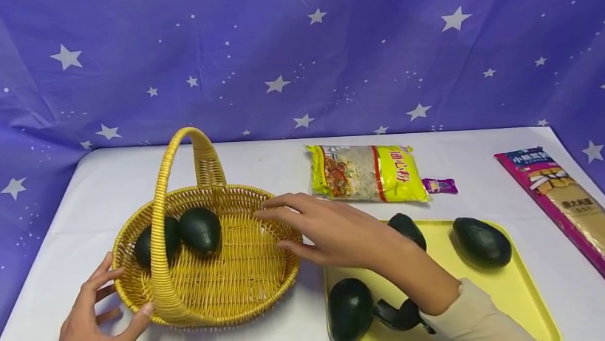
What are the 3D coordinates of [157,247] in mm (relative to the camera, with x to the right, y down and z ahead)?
(-129, 76, 298)

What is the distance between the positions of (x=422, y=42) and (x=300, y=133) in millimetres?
296

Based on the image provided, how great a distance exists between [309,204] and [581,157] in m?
0.62

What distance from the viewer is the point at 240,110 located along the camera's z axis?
653mm

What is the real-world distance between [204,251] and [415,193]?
378 mm

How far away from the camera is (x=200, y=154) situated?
0.49m

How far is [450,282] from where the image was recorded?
1.274 ft

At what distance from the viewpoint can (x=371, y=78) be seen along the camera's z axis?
672 mm

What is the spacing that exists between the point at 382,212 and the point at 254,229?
237 mm

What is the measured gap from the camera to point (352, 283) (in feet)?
1.62

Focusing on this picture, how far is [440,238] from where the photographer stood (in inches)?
23.27

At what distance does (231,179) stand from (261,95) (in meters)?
0.20

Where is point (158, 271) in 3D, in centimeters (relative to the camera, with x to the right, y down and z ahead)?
(-12.8, 10.0, 30.0)

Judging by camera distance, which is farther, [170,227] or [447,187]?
[447,187]

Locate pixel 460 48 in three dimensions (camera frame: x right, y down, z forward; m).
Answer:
(0.280, -0.241, 0.641)

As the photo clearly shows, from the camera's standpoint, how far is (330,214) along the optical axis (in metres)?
0.41

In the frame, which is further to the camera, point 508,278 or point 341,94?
point 341,94

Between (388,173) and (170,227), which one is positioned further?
(388,173)

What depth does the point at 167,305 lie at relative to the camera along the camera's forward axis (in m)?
0.32

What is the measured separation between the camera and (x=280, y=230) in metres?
0.58

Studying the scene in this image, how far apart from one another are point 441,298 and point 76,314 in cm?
40.7
